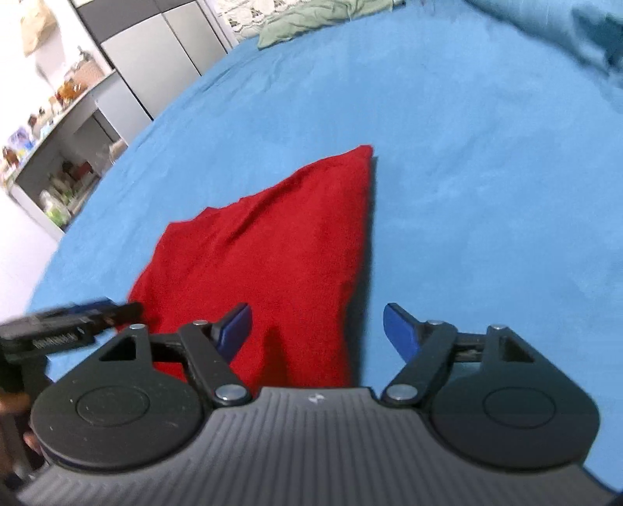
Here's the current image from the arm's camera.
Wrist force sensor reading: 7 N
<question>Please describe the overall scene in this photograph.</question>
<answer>A gripper is positioned over a bed or similar soft surface, with a piece of cloth lying in front of its jaws. Part of a second device and a person's fingers appear at the left edge. In the background, there are cabinets and a shelving unit holding assorted small items.</answer>
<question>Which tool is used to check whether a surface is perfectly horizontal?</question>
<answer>A spirit level</answer>
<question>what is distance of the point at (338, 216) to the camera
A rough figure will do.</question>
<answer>That's 21cm.</answer>
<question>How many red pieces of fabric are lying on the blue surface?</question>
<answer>There is one red piece of fabric on the blue surface.</answer>
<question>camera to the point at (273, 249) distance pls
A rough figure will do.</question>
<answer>It's 21cm away.</answer>
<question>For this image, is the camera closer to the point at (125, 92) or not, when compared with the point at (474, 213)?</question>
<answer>No.</answer>
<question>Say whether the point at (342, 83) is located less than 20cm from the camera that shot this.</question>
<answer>No.</answer>
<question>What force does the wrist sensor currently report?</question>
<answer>The wrist sensor reports a force of 7 N.</answer>
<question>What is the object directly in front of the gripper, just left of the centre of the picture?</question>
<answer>A red cloth</answer>
